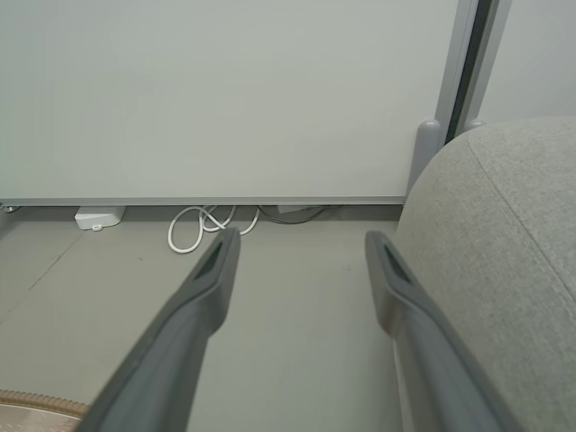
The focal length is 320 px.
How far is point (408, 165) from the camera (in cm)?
62.4
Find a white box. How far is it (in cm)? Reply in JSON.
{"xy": [100, 217], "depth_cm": 73.6}
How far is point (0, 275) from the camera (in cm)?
63.4
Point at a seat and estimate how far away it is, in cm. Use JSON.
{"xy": [573, 250], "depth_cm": 15.9}
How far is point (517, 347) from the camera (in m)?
0.152
